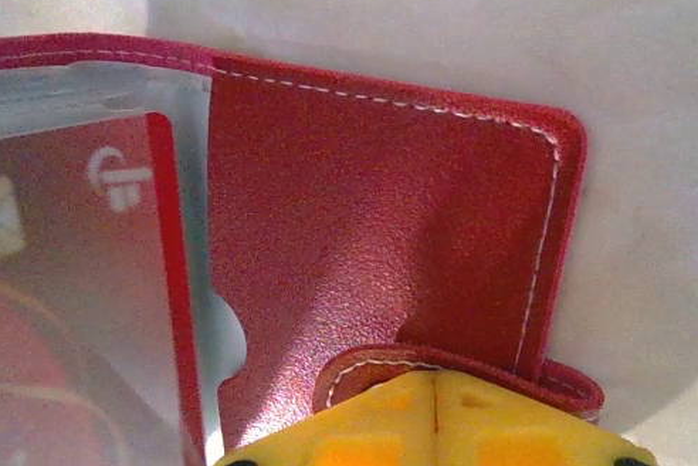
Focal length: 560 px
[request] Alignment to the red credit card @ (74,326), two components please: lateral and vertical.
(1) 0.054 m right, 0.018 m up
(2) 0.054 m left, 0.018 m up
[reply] (2)
